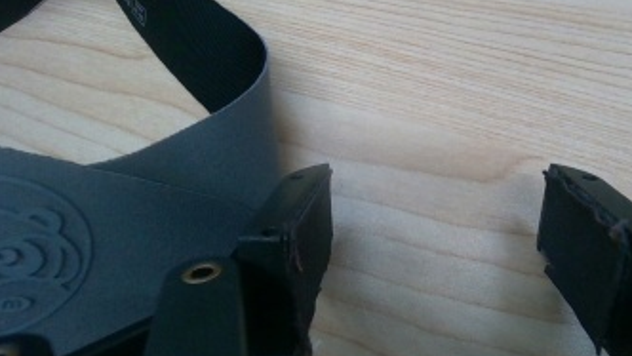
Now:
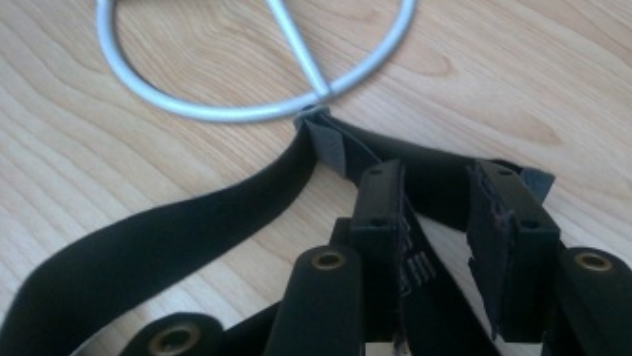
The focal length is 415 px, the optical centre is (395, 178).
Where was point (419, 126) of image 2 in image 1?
out of view
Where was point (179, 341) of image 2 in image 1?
on the gripper
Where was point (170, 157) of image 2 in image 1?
out of view
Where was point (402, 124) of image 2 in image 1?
out of view
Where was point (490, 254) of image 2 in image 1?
on the gripper
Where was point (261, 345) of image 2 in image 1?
on the gripper
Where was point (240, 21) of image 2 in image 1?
out of view
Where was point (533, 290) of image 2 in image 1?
on the gripper
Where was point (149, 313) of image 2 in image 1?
out of view
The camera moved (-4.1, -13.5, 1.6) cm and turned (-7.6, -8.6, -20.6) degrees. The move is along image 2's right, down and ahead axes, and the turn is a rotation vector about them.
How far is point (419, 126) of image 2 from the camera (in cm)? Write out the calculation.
Same point in image 1: out of view, so can't triangulate
Estimated depth ≈ 15.9 cm
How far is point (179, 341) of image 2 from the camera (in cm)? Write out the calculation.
Same point in image 1: it moves with the camera, so can't triangulate
Estimated depth ≈ 5.9 cm
